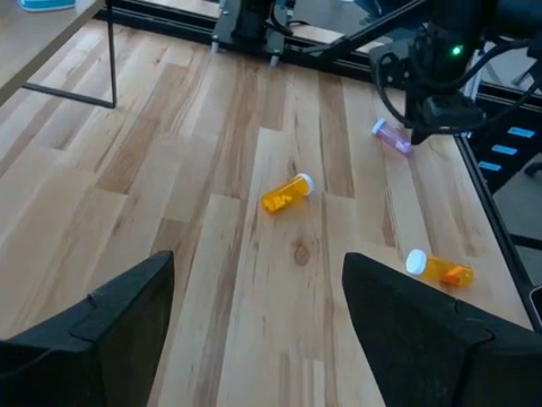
Q: To reach the cap near column 417, row 256, does the orange bottle near column 291, row 192 need to go left or right, judging by the image?
A: right
Q: moving the gripper 540 mm forward: do the fingertips end up past the orange bottle near column 291, row 192?
A: yes
Q: Quick one: in the image, is the orange bottle near column 291, row 192 down or up from the cap near column 417, row 256?
A: up
